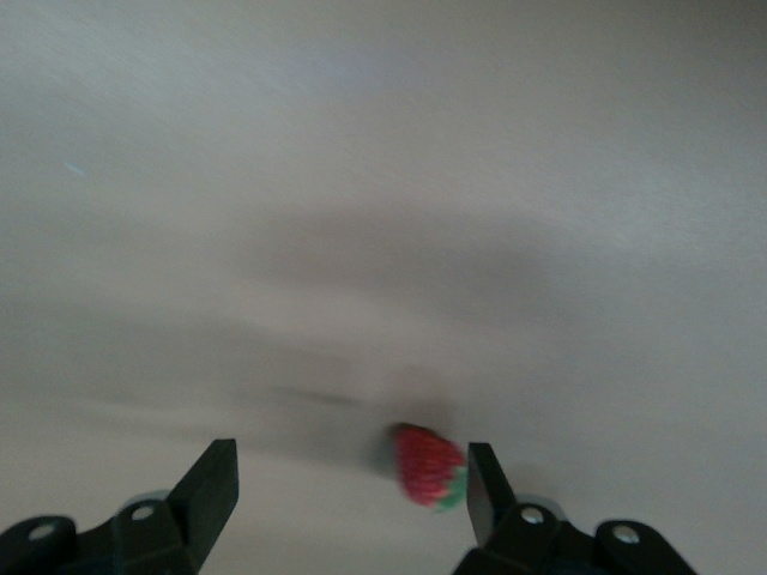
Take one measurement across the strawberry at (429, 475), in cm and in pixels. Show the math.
Physical span ≈ 3.3 cm
Opposite edges: (429, 429), (429, 506)
Apparent span = 506 − 429 = 77 px
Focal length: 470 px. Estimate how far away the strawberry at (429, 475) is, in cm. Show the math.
Depth = focal length × physical span / apparent span = 470 × 3.3 / 77 = 20.1 cm
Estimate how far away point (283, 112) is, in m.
0.180
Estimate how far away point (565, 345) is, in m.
0.221
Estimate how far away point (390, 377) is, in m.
0.215
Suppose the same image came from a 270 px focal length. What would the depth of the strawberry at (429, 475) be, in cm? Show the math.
Depth = focal length × physical span / apparent span = 270 × 3.3 / 77 = 11.6 cm
